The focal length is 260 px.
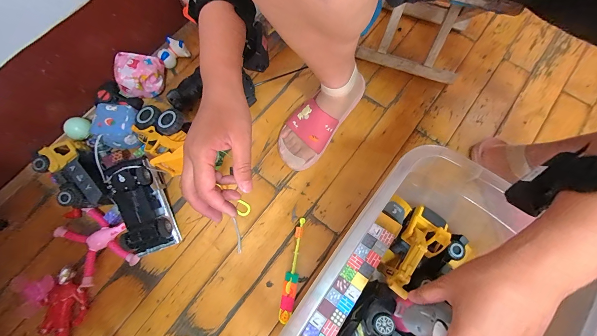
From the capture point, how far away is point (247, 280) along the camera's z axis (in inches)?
19.54

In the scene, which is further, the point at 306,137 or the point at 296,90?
the point at 296,90

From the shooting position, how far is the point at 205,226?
52.8 cm

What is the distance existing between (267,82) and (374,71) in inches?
10.23

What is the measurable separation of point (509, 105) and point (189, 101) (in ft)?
2.382

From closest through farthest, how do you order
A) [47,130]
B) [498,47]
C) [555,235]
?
[555,235] → [47,130] → [498,47]

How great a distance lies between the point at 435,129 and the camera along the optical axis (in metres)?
0.580

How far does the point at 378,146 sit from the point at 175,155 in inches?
16.20

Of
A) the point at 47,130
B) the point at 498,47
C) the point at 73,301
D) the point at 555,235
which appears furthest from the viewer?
the point at 498,47

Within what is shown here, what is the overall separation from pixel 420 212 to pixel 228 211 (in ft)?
1.128

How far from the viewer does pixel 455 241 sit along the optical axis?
442 mm

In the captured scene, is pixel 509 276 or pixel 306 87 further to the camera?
pixel 306 87

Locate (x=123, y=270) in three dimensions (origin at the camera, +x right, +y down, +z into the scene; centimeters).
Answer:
(-34.7, 20.3, 50.9)

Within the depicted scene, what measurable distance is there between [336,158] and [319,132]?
8.4 centimetres

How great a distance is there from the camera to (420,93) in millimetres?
608

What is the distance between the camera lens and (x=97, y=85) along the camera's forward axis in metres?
0.583

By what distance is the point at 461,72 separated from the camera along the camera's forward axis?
24.66 inches

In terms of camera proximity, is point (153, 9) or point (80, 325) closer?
point (80, 325)

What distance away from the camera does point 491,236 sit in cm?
52.1

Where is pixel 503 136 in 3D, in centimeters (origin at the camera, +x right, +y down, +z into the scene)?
(46.2, -7.1, 57.6)

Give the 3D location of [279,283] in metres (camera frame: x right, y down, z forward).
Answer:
(-0.037, 0.222, 0.492)

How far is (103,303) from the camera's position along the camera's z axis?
49.4 centimetres

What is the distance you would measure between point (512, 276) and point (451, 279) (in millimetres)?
54
